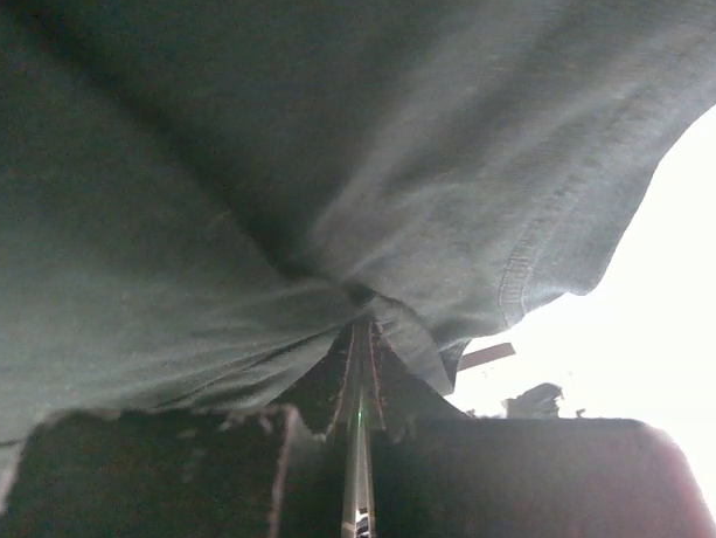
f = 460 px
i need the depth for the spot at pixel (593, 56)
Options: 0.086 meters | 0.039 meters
0.086 meters
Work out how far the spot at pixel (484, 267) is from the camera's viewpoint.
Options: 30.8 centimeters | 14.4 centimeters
14.4 centimeters
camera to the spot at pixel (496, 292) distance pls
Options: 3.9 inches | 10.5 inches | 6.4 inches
6.4 inches
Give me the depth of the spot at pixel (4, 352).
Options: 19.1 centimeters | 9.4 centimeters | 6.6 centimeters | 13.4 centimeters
9.4 centimeters
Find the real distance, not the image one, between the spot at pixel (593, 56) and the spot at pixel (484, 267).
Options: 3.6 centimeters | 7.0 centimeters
7.0 centimeters
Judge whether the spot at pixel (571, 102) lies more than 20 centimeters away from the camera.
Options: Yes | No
No
